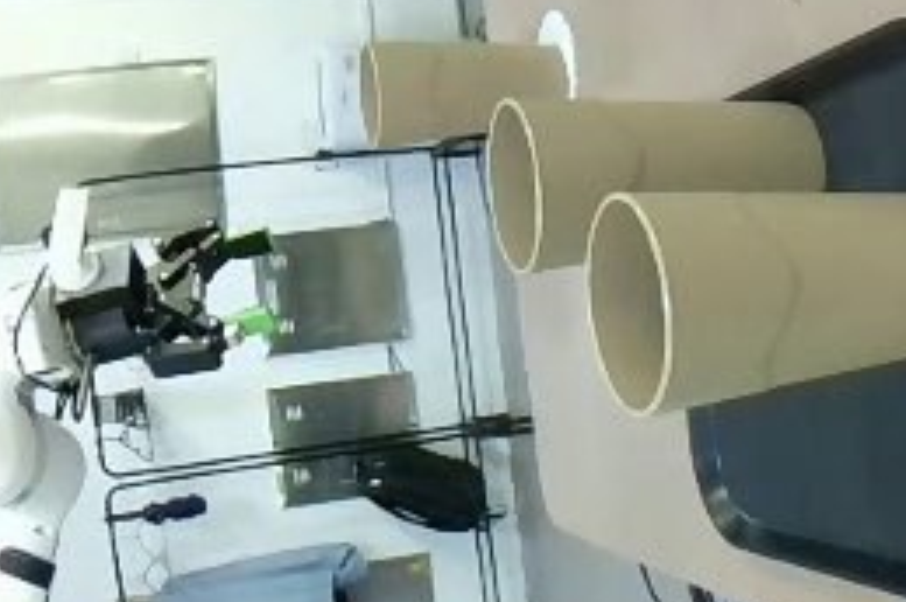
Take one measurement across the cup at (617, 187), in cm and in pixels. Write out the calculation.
Actual span ≈ 16.8 cm
Edges: (491, 187), (820, 187)
Span in the image = 820 - 491 = 329 px
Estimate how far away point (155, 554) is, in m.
4.108
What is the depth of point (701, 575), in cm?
86.4
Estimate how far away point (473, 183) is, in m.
4.484
